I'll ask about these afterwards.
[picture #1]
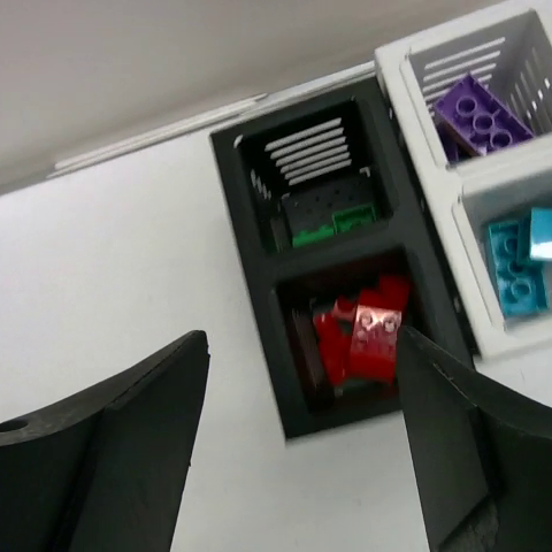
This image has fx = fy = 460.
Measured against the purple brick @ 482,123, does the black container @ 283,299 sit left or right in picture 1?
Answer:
Left.
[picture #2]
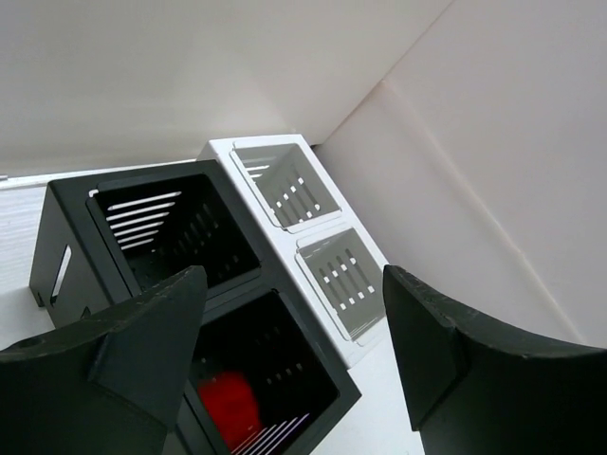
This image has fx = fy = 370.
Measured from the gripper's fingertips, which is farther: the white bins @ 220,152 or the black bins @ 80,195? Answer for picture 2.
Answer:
The white bins.
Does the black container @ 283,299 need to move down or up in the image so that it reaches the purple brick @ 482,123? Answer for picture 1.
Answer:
Up.
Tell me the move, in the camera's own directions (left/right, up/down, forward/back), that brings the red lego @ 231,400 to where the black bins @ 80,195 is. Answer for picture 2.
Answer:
Left 0.064 metres, up 0.140 metres, back 0.071 metres.
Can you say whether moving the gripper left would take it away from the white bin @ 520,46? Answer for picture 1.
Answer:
Yes.
